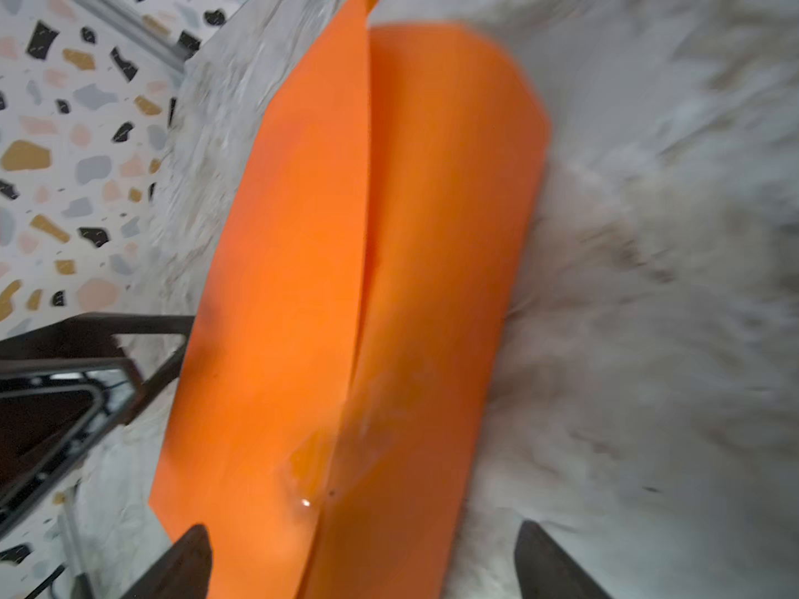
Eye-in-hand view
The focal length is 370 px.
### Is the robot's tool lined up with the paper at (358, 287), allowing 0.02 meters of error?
Nope

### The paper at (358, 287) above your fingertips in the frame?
Yep.

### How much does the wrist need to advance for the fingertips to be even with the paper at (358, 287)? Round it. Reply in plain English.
0.04 meters.

